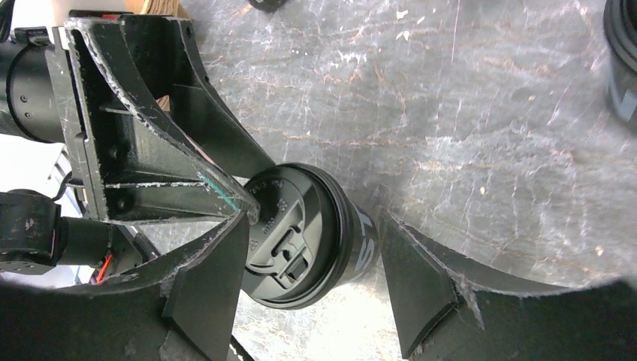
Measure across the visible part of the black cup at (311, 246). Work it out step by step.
True size: about 7.7 cm
Opposite edges: (309, 304), (314, 167)
Size in pixels = sqrt((314 - 309)^2 + (304 - 167)^2) = 137 px
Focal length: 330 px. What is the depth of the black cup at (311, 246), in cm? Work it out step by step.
Distance = focal length * true size / size in pixels = 330 * 7.7 / 137 = 18.5 cm
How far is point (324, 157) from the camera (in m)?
0.312
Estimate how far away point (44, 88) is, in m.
0.166
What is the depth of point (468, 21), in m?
0.270
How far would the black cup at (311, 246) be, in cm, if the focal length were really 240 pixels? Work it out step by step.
Distance = focal length * true size / size in pixels = 240 * 7.7 / 137 = 13.5 cm
